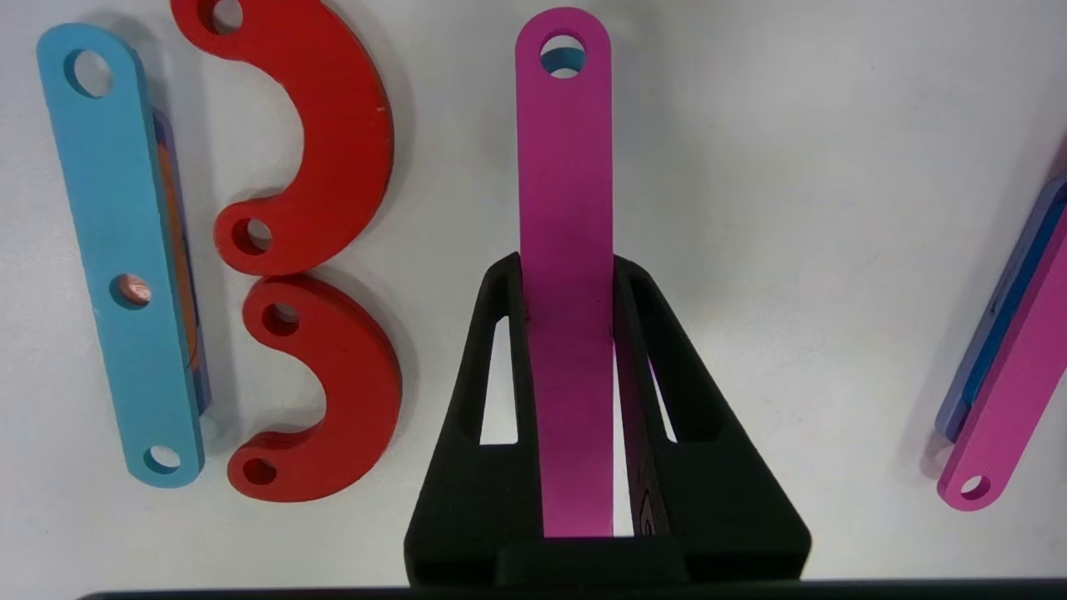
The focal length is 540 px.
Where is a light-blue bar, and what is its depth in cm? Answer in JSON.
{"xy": [117, 249], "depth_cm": 12.9}
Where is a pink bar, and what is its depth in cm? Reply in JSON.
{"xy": [563, 184], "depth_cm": 11.1}
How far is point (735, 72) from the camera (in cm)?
13.5
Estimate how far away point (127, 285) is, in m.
0.136
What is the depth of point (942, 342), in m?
0.165
